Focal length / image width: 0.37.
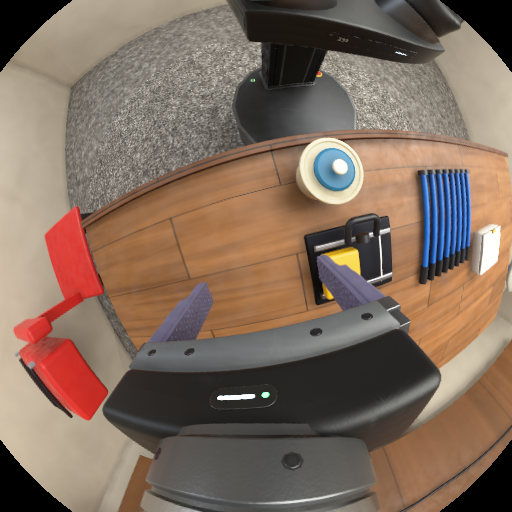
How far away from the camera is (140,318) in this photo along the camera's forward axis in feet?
1.230

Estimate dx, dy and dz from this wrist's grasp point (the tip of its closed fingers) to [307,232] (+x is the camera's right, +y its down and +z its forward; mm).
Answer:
(82, -65, 133)

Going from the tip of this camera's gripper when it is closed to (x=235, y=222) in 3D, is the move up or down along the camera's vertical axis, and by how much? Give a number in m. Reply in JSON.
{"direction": "up", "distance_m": 0.081}

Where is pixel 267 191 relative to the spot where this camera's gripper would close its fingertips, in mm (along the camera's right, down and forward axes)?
(12, -131, 118)

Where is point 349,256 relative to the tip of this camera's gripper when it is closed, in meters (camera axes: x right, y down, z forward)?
(0.138, -0.024, 0.086)

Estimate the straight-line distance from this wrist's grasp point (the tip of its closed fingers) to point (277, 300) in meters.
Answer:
0.180

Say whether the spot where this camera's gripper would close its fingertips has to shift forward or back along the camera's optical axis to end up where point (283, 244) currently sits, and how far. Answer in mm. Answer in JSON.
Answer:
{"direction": "forward", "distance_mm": 139}

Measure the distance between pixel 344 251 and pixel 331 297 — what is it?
7.7 cm

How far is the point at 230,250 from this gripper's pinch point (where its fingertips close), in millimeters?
157

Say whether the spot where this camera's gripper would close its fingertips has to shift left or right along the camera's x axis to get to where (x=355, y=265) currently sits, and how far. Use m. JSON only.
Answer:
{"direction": "right", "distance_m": 0.152}

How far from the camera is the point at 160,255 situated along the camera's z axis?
33.4cm

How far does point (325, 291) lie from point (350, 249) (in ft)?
0.261

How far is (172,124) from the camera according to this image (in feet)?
2.906

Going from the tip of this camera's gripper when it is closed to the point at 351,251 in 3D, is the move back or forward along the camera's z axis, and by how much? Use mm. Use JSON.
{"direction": "forward", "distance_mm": 86}

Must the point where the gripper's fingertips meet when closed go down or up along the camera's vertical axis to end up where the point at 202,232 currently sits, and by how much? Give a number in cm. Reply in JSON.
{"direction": "up", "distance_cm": 6.6}

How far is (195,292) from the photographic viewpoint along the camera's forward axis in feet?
0.534

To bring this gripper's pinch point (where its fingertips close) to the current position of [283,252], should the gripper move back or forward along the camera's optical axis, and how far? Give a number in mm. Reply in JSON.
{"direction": "forward", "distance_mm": 143}

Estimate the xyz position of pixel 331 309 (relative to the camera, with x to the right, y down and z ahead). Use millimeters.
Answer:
(153, 108, 353)

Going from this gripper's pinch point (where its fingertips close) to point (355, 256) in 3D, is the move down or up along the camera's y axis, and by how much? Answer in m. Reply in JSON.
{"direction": "up", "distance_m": 0.024}

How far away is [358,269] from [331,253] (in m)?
0.054
